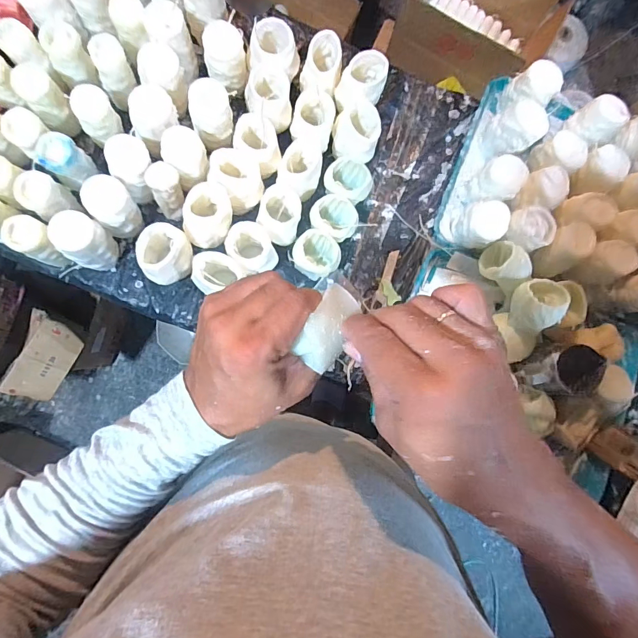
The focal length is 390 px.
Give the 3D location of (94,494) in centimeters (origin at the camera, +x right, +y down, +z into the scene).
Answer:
(-15.3, 11.9, 26.7)

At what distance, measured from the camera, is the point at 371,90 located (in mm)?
623

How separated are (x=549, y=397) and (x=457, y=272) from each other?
0.25 meters

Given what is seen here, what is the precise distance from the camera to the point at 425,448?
0.656 feet

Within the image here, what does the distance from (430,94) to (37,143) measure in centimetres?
65.1

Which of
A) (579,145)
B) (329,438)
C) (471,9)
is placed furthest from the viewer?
(471,9)

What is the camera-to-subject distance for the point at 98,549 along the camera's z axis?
0.921ft

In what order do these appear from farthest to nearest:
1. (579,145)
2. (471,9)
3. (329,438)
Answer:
1. (471,9)
2. (579,145)
3. (329,438)

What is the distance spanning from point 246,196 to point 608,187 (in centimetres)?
59.6

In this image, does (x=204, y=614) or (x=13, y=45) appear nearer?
(x=204, y=614)

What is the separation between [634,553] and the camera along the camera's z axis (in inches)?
9.95

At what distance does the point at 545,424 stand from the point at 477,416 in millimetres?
543

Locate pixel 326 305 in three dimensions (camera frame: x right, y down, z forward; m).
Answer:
(0.005, -0.009, 0.256)

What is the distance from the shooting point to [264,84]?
62.9cm

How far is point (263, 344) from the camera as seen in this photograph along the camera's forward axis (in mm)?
229

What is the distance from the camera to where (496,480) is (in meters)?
0.20

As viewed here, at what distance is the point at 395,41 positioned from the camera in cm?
106.6

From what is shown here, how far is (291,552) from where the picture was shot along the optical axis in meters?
0.22

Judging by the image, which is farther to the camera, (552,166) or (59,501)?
(552,166)

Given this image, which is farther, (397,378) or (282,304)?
(282,304)

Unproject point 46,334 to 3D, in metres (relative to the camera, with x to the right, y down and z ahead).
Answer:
(-0.583, 0.034, 0.838)

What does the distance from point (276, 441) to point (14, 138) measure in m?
0.57

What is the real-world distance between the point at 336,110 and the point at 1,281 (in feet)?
2.30
